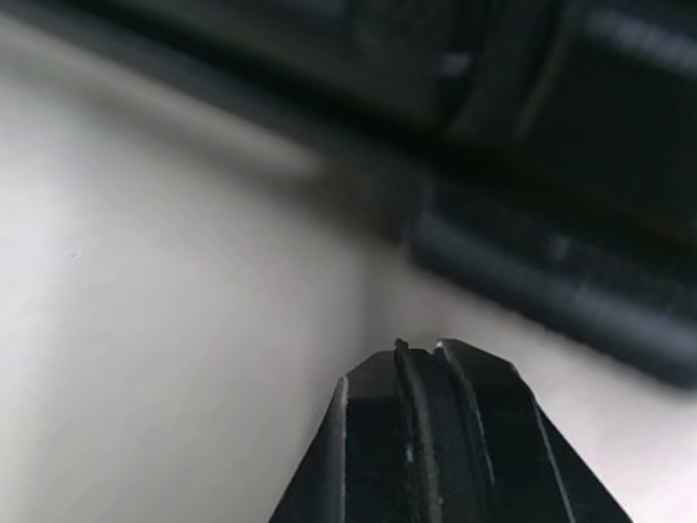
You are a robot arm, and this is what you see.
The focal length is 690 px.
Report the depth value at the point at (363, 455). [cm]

6.4 centimeters

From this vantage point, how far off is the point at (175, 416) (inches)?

3.6 inches

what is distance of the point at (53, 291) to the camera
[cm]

9.9 centimeters

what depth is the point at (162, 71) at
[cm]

8.6 centimeters

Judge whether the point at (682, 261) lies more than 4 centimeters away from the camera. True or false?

true

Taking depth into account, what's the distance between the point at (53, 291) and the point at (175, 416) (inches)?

1.0 inches

